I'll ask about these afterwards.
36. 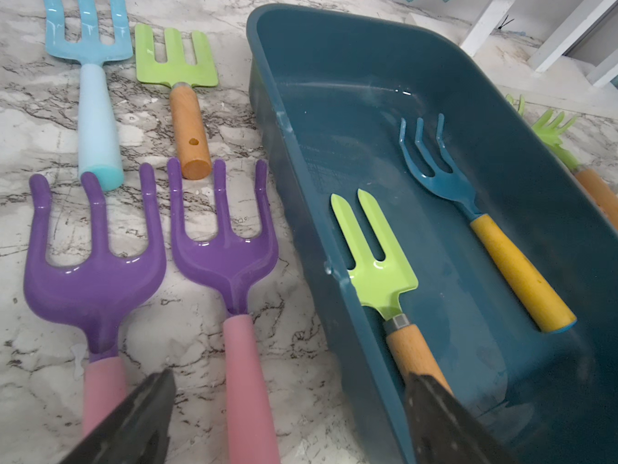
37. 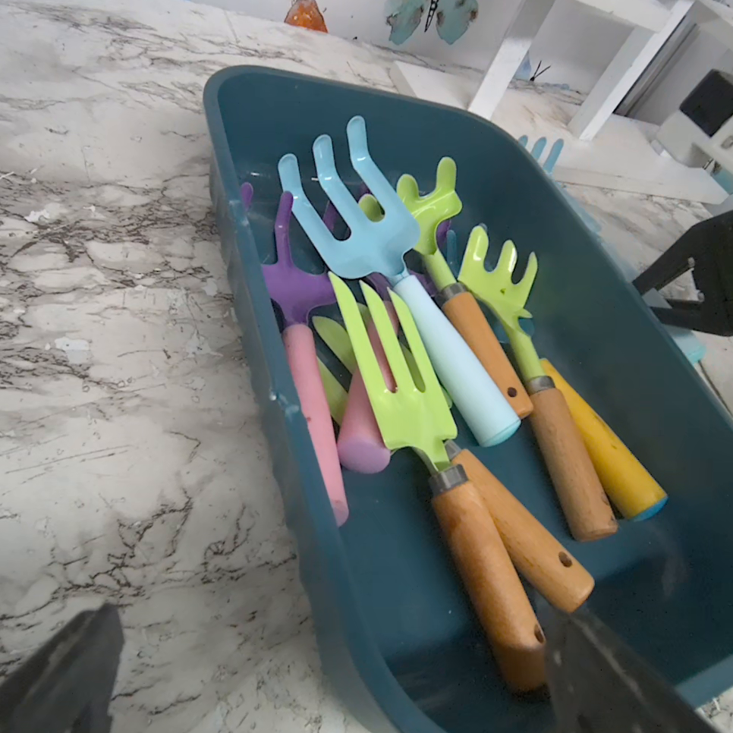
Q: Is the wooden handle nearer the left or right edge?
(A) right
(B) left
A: (A)
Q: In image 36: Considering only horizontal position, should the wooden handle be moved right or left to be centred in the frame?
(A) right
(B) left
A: (A)
